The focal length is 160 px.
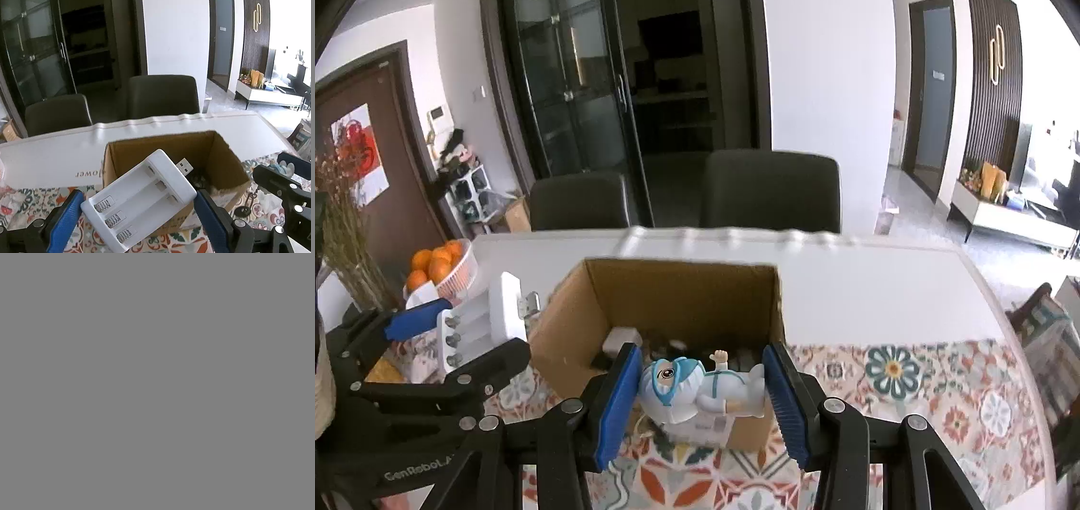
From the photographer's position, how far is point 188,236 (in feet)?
0.894

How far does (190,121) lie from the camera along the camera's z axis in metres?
0.636

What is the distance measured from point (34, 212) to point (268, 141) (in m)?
0.867

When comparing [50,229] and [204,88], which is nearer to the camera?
[50,229]

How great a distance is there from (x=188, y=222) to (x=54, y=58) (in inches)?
63.96

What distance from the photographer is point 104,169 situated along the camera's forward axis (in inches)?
9.34

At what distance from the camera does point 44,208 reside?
11.90 inches

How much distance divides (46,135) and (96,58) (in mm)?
2784

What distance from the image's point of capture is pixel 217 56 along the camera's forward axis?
10.704 feet

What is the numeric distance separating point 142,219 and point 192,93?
780 millimetres

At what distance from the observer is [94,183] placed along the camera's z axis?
0.385 meters

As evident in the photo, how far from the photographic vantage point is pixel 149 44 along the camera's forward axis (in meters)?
1.224

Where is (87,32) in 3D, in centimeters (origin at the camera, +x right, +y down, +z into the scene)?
(-124.6, -192.5, 250.5)

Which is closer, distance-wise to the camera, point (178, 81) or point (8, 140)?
point (178, 81)

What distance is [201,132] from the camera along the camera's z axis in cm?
32.2

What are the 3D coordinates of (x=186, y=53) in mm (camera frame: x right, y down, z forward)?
(302, -685, 1331)

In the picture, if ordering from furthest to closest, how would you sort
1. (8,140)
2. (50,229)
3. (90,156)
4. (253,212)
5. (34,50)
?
1. (8,140)
2. (34,50)
3. (90,156)
4. (253,212)
5. (50,229)

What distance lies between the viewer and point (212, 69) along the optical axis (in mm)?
3523

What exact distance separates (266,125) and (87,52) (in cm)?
319.2

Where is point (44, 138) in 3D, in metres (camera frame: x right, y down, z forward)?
(-0.485, 0.034, 0.560)

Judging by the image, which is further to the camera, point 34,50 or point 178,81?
point 34,50

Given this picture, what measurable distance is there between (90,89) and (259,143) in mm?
3090

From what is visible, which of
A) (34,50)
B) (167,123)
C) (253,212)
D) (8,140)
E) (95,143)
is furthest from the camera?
(8,140)
